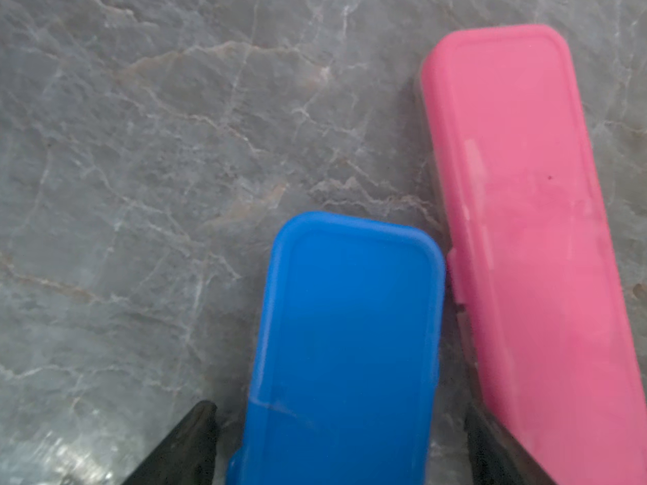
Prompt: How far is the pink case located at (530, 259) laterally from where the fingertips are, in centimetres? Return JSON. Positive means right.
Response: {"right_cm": 5.5}

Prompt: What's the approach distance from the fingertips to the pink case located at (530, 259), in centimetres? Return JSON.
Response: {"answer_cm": 2.1}

